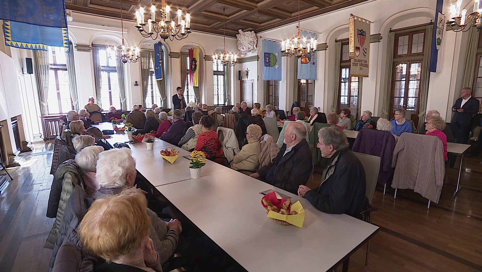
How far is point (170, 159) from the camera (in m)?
2.949
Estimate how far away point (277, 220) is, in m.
1.567
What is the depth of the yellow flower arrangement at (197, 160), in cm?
242.8
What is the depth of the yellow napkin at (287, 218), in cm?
154.8
